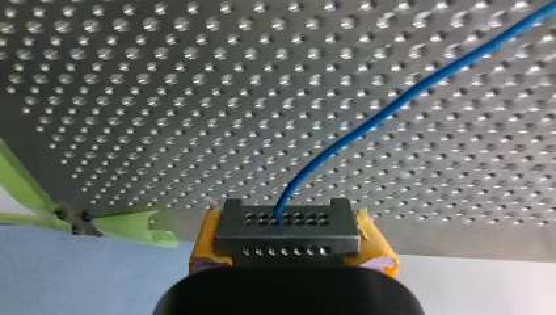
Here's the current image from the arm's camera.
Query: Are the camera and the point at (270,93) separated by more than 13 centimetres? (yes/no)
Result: yes
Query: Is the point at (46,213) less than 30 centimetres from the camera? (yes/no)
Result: no
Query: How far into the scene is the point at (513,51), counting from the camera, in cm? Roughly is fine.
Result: 23 centimetres
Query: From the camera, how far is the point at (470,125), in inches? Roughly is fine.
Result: 11 inches
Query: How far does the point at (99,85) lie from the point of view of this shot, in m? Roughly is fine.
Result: 0.29 metres
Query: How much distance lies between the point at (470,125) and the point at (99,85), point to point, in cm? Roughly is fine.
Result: 27 centimetres
